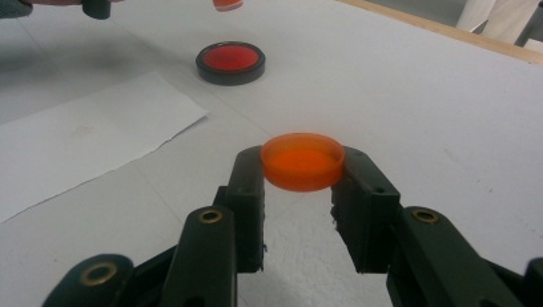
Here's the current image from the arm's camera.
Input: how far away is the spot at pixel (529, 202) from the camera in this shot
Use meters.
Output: 0.182 m
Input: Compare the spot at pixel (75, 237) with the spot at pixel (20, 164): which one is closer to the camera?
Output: the spot at pixel (75, 237)
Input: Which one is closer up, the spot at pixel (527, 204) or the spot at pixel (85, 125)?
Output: the spot at pixel (527, 204)
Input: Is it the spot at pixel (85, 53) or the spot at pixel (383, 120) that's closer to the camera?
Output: the spot at pixel (383, 120)
